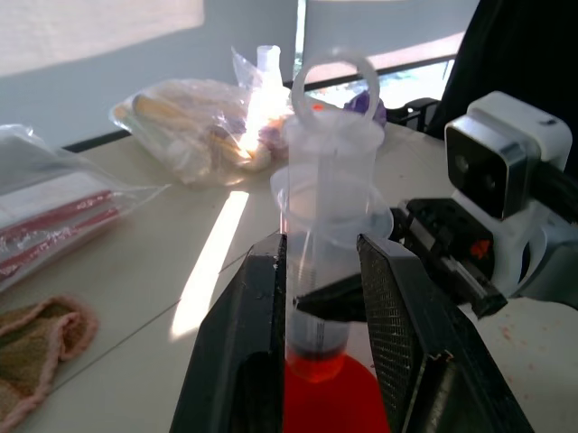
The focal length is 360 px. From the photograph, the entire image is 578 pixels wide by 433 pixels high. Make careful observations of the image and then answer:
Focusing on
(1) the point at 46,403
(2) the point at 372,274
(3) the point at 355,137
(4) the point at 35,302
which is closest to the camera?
(2) the point at 372,274

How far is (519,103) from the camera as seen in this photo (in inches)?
6.17

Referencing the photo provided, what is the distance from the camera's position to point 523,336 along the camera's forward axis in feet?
1.174

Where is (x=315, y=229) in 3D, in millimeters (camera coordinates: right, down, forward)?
(10, 4, 131)

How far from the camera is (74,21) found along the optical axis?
2.177 ft

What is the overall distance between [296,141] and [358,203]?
0.035 metres

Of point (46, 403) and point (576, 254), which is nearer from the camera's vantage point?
point (576, 254)

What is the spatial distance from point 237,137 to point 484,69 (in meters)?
0.481

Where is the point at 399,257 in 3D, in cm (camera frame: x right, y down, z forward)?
(2.5, 0.9, 8.1)

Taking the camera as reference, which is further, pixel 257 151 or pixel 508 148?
pixel 257 151

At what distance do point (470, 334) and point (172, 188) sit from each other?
524 millimetres

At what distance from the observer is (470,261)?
0.174 m

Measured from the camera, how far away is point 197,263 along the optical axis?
419 mm

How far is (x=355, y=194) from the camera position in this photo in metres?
0.130

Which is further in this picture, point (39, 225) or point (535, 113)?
point (39, 225)

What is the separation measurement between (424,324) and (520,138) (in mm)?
121

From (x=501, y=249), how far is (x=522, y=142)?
0.060m

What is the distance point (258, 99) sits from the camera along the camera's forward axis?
1.992 ft

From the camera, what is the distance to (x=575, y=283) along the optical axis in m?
0.215

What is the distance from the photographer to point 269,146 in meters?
0.581

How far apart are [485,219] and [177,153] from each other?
1.454ft

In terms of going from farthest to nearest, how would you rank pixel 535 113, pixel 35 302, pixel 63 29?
pixel 63 29
pixel 35 302
pixel 535 113

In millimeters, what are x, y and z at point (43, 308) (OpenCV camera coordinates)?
(-238, 88, 342)
